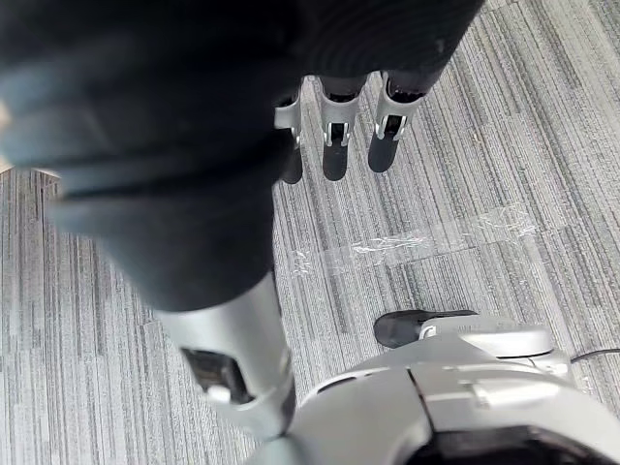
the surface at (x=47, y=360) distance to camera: 82 centimeters
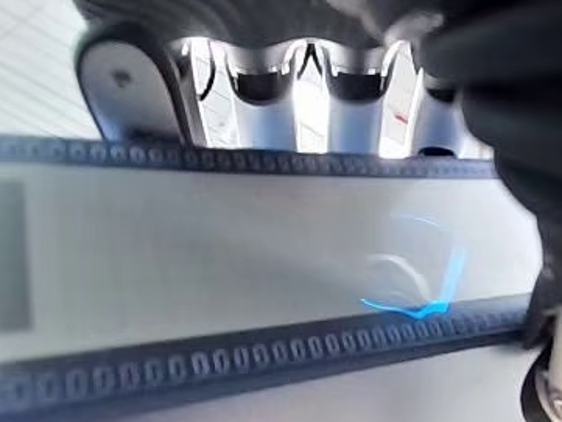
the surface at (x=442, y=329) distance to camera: 8 centimeters
